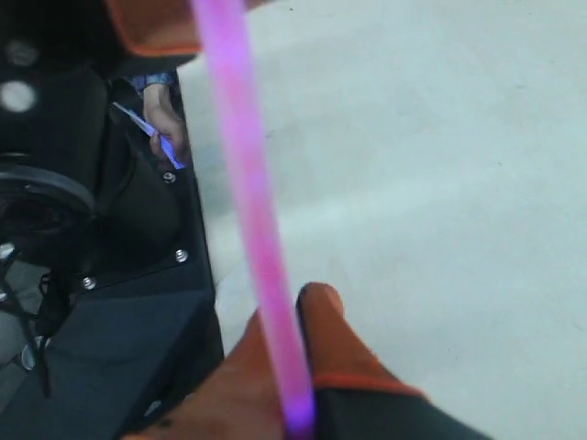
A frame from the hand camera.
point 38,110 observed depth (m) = 0.243
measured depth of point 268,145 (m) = 0.421
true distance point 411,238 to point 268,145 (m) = 0.157
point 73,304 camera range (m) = 0.363
